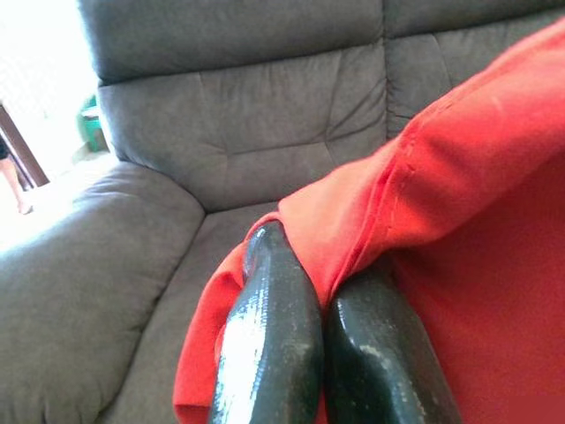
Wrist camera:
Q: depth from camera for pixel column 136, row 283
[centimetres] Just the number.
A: 58.2
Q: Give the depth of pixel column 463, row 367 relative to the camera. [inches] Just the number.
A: 3.4
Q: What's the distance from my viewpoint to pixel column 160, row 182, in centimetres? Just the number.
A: 81.5
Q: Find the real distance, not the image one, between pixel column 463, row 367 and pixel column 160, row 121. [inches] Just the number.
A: 32.7
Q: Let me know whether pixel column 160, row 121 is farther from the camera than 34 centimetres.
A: Yes.
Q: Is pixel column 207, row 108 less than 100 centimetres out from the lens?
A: Yes.
